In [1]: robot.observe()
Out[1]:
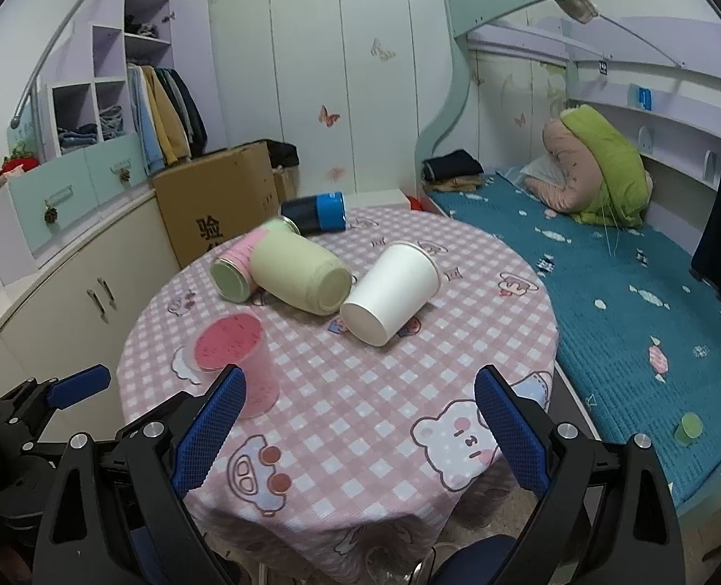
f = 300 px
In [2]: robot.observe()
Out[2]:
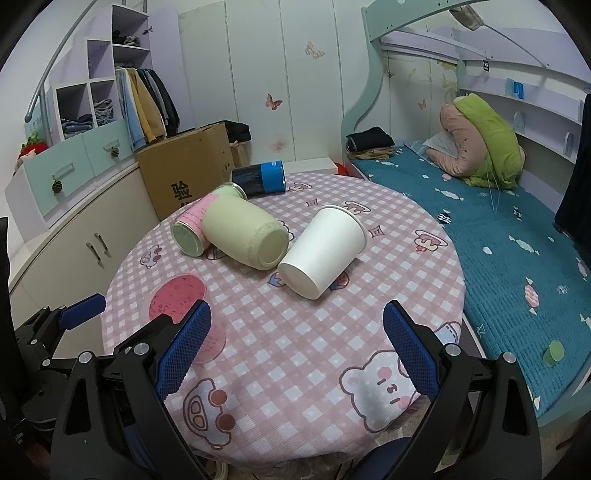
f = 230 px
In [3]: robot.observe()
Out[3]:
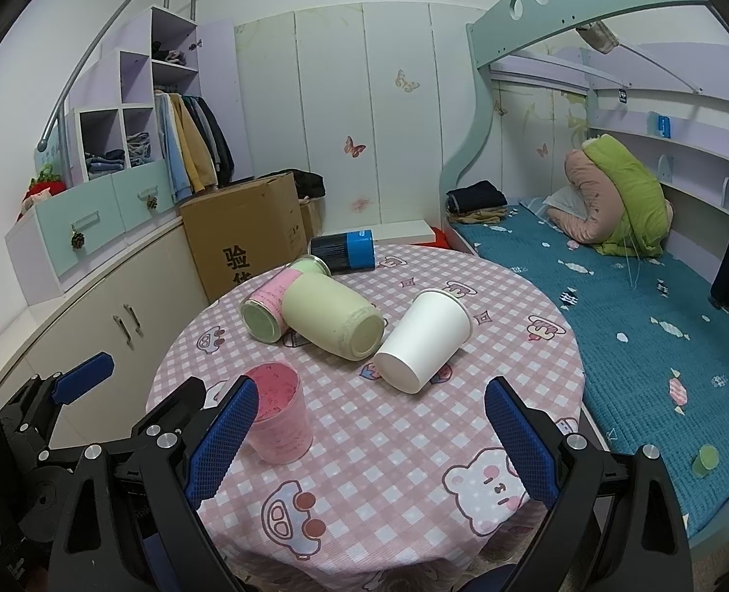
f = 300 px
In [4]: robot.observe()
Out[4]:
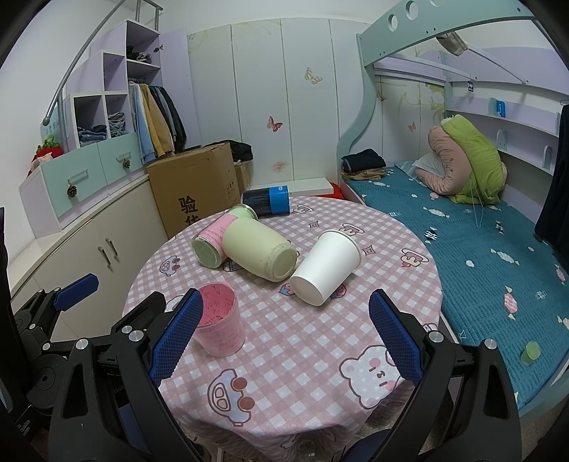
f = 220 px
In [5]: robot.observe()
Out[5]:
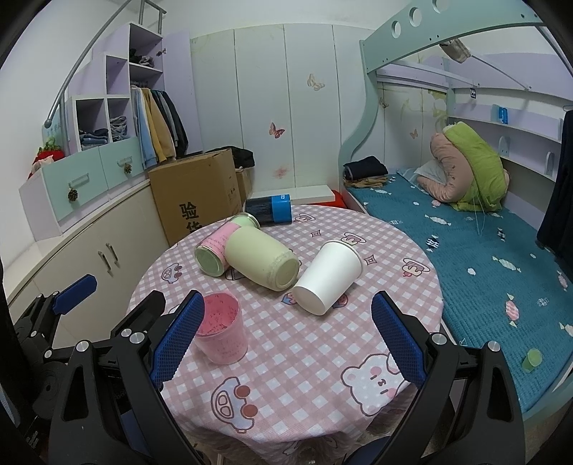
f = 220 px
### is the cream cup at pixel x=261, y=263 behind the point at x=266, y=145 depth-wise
nope

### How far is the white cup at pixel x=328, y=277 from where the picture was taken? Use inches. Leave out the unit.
10.5

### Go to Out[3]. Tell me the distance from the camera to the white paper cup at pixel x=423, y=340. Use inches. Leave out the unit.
10.3

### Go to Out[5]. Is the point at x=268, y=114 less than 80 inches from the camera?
yep

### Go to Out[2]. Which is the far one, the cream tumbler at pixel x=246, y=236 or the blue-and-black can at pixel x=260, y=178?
blue-and-black can

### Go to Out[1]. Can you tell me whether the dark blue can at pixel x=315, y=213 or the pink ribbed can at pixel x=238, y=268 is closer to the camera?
pink ribbed can

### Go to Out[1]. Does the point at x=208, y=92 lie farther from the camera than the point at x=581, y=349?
yep

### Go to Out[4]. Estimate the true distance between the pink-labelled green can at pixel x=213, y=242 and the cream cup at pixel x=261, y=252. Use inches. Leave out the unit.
3.8

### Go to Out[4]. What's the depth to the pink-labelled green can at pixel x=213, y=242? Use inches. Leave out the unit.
13.5

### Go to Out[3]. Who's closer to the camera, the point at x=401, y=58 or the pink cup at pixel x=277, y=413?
pink cup at pixel x=277, y=413

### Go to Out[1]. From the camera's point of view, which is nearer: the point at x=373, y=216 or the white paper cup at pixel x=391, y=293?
white paper cup at pixel x=391, y=293

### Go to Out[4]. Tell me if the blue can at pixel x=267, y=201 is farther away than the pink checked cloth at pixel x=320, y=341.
yep

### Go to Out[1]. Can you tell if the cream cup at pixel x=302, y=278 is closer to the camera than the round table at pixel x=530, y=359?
nope

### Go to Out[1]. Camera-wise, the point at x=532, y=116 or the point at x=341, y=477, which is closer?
point at x=341, y=477

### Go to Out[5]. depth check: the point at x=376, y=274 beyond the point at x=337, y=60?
nope

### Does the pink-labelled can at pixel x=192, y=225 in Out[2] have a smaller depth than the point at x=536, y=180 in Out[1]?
yep

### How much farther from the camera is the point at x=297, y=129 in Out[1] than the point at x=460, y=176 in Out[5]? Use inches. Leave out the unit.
19.7

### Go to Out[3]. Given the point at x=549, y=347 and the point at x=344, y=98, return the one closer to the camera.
point at x=549, y=347

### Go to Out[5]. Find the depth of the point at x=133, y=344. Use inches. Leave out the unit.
2.6

